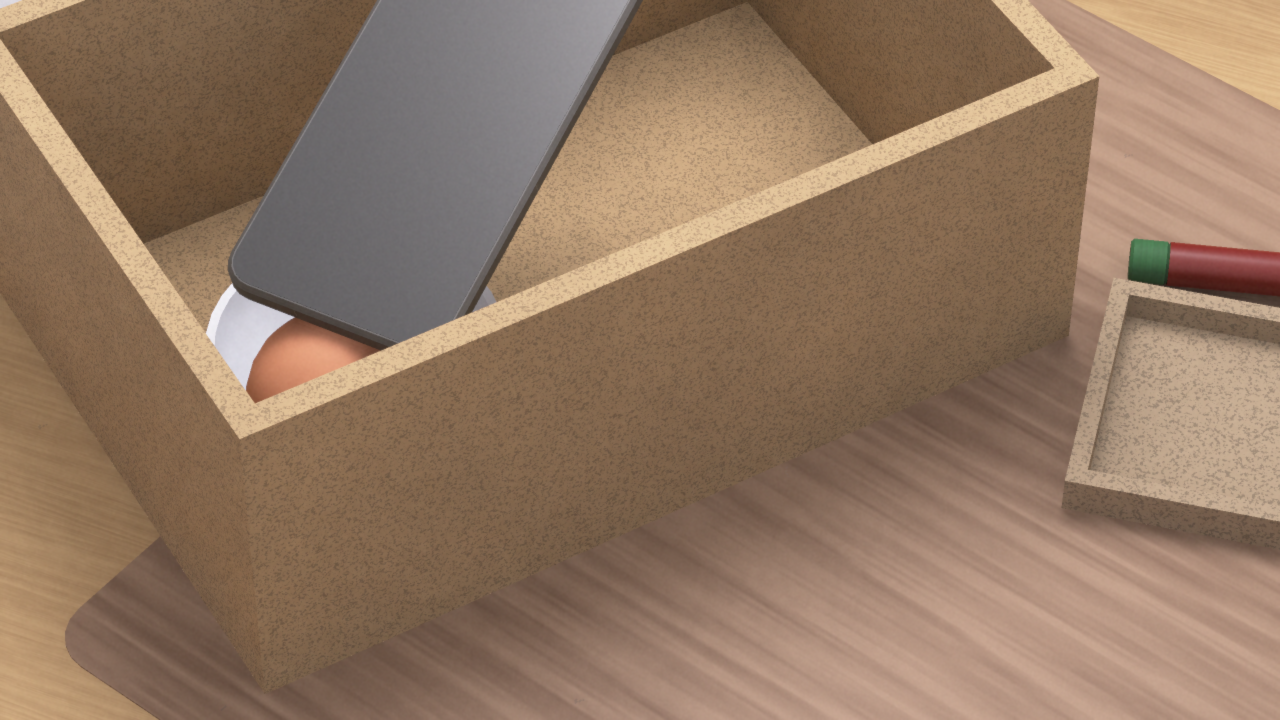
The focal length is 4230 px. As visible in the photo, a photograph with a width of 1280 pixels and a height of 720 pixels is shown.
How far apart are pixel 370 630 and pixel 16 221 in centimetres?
18.0

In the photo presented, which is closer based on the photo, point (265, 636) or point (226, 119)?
point (265, 636)

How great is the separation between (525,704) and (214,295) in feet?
0.66

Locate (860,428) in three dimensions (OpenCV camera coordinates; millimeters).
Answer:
(72, 22, 1382)

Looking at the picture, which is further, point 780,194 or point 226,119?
point 226,119

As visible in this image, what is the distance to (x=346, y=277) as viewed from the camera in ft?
4.25

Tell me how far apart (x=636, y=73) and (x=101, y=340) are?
0.26 m

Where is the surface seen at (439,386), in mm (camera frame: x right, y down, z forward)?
(-59, 8, 1251)

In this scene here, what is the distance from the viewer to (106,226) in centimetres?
127.5

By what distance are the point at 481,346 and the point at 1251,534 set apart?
0.877ft

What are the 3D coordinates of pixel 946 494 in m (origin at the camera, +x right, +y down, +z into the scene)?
(0.099, 0.043, 1.363)

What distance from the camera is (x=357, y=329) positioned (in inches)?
50.67

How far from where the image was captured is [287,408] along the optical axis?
122.7 cm

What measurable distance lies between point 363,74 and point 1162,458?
0.29m

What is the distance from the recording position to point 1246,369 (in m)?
1.40

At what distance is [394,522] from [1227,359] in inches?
11.68

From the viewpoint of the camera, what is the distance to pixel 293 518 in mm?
1256

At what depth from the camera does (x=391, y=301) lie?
129.0 centimetres

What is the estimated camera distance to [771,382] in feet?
4.39

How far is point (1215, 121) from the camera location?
1479 millimetres
